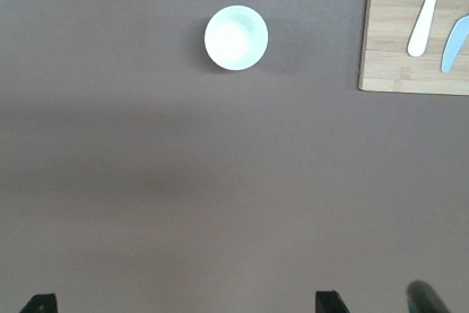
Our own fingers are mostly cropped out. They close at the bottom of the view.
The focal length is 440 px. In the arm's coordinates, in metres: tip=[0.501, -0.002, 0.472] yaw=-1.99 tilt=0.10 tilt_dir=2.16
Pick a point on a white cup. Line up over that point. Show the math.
White cup: pixel (236, 33)
Spot straight below the gripper: (221, 115)
Gap right in the image ~ 0.022 m
Gap up in the image ~ 0.112 m
Image right, in the arm's axes = (cos(yaw), sin(yaw)) = (cos(-1.99), sin(-1.99)) = (-0.407, -0.913)
Image up, in the arm's axes = (-sin(yaw), cos(yaw)) = (0.913, -0.407)
Move = gap right * image right + gap up * image up = 0.022 * (-0.407, -0.913) + 0.112 * (0.913, -0.407) = (0.093, -0.066) m
New position = tip + move = (0.501, -0.002) + (0.093, -0.066) = (0.594, -0.068) m
Length of the move = sqrt(0.093**2 + (-0.066)**2) = 0.114 m
Lined up before the move (within 0.02 m)? 0.114 >= 0.02, so no
